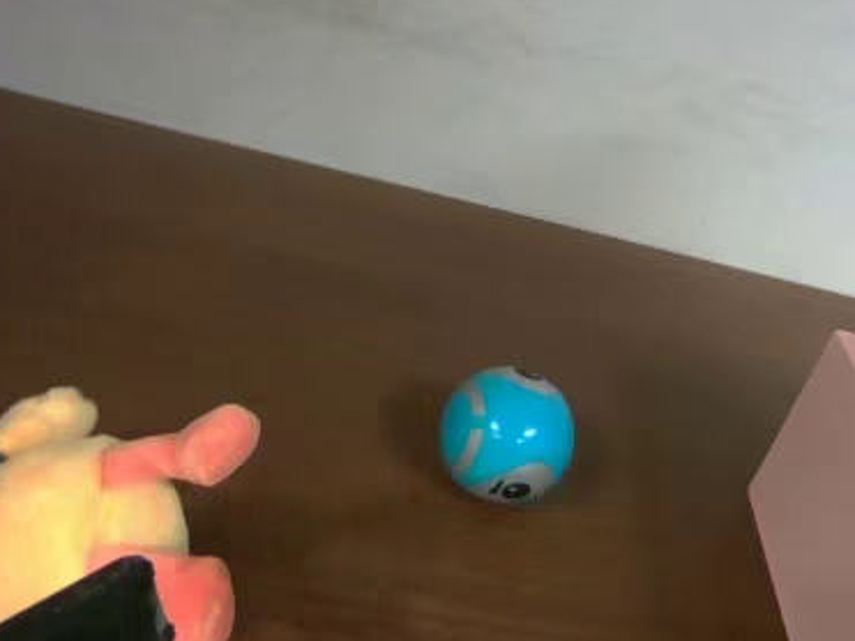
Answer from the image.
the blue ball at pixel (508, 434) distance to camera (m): 0.310
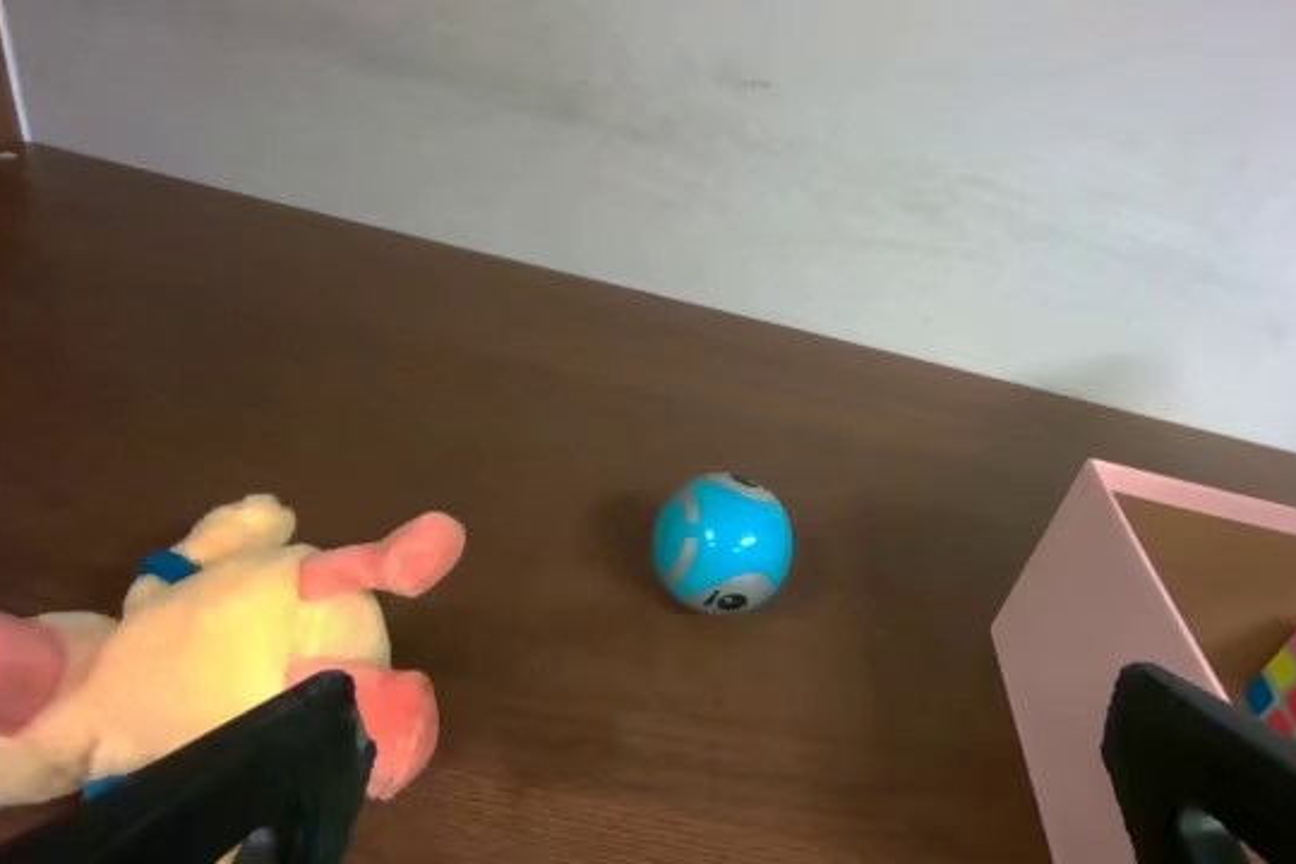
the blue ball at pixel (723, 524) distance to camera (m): 0.311
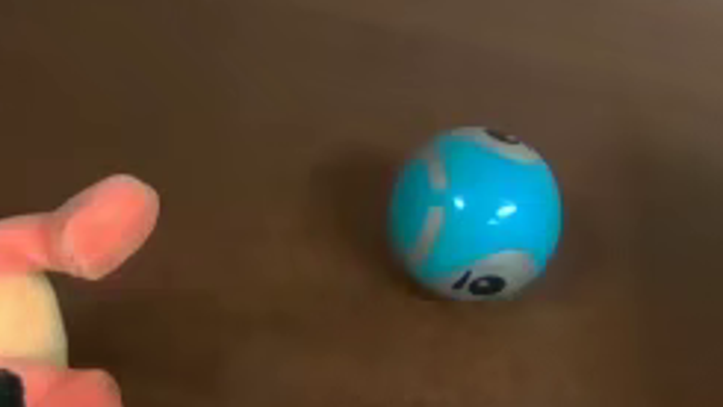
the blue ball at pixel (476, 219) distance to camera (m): 0.310
